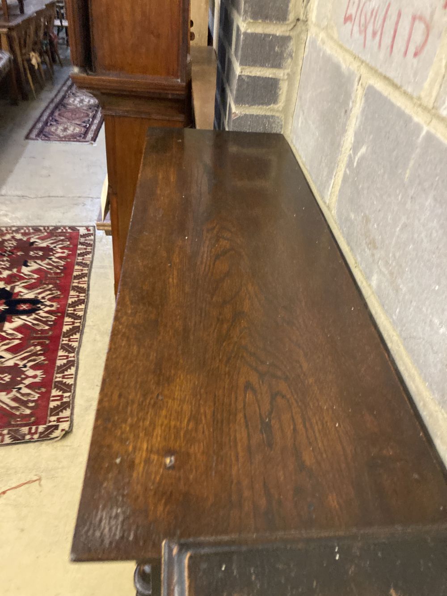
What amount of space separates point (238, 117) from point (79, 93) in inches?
172

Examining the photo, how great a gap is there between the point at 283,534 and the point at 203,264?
0.36 m

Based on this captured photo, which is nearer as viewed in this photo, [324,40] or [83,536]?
[83,536]

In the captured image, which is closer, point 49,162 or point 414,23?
point 414,23

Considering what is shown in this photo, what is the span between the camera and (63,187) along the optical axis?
9.69ft

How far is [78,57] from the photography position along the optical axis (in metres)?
1.17

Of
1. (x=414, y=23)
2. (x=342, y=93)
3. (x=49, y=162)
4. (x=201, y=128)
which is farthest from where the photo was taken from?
(x=49, y=162)

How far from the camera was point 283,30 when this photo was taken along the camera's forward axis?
3.09 ft

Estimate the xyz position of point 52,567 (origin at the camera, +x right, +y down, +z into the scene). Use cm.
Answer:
(-45, 71, 114)

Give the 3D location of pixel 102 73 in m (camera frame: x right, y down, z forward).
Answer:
(-0.33, -0.62, 1.20)

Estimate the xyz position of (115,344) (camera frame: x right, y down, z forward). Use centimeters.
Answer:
(-12, 5, 47)

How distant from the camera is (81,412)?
1.56m

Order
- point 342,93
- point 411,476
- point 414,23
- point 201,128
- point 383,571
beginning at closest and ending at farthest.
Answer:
point 383,571, point 411,476, point 414,23, point 342,93, point 201,128

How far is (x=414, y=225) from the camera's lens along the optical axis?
0.48 metres

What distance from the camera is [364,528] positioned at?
34 cm

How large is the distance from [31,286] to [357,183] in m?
1.86

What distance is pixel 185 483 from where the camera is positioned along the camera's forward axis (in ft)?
1.17

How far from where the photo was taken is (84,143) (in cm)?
360

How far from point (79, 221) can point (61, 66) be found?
4038mm

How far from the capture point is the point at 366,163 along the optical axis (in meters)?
0.61

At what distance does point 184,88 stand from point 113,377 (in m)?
1.03

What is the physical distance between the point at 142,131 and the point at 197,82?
428 millimetres

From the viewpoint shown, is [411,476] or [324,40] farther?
[324,40]
